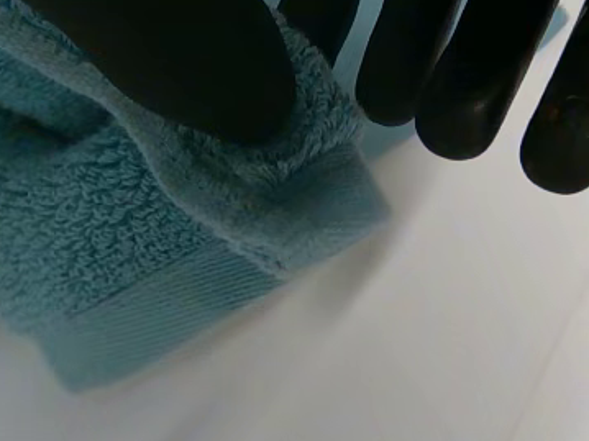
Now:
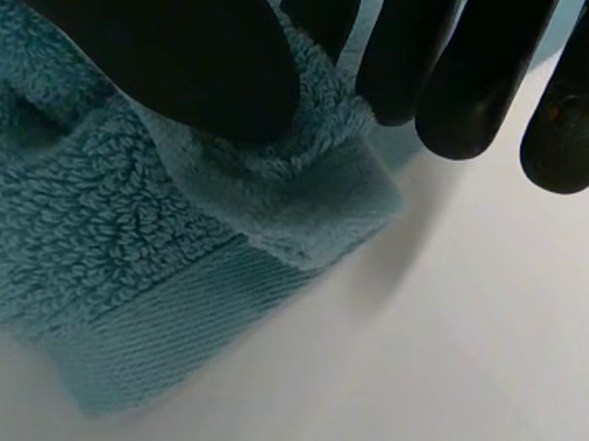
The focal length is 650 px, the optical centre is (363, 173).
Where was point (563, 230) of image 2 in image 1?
[497, 243]
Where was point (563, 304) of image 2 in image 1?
[488, 311]
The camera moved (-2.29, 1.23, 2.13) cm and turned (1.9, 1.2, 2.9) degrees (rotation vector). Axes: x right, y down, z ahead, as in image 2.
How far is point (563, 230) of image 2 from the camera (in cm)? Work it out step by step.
Same point in image 1: (497, 243)
Lens distortion: small
Corrected for the turn = (497, 243) rotated by (-1.9, -1.2, -2.9) degrees = (487, 258)
Parallax in x = 487 - 563 = -76 px
Pixels from centre = 487 - 363 = 124 px
Depth = (focal length * move right - pixels from centre * move ahead) / parallax = (650 * (-2.29) - 124 * 2.13) / (-76) = (-1488.5 - 264.12) / (-76) = -1752.62 / (-76) = 23.1 cm
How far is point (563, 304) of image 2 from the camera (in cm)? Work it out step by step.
Same point in image 1: (488, 311)
Lens distortion: small
Corrected for the turn = (488, 311) rotated by (-1.9, -1.2, -2.9) degrees = (482, 327)
Parallax in x = 482 - 563 = -81 px
Pixels from centre = 482 - 363 = 119 px
Depth = (focal length * move right - pixels from centre * move ahead) / parallax = (650 * (-2.29) - 119 * 2.13) / (-81) = (-1488.5 - 253.47) / (-81) = -1741.97 / (-81) = 21.5 cm
